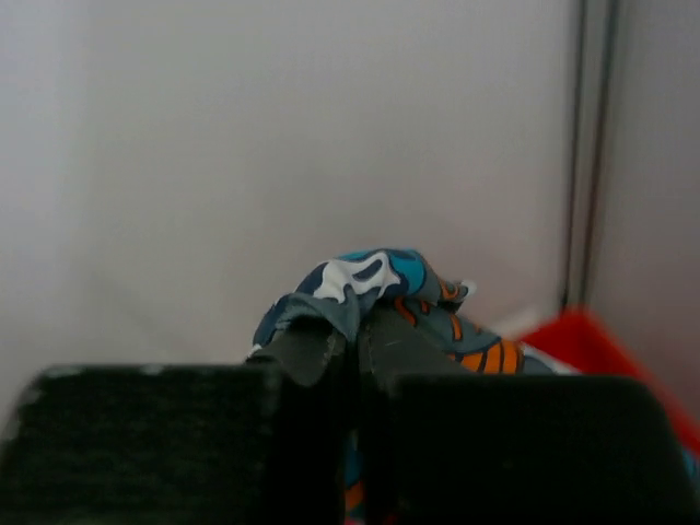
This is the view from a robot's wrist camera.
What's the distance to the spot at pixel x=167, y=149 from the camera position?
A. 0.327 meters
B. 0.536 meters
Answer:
A.
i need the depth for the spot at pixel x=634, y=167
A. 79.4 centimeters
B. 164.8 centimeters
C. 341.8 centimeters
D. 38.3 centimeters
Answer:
D.
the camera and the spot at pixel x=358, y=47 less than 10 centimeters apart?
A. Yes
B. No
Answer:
B.
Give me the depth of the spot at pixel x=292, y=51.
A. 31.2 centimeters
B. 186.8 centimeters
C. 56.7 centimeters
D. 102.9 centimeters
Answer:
A.
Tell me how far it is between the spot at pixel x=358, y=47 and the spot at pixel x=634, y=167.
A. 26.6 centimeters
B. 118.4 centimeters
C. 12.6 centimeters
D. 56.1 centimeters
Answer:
A.
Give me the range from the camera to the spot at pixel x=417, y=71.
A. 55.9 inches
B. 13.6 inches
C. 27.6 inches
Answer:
B.
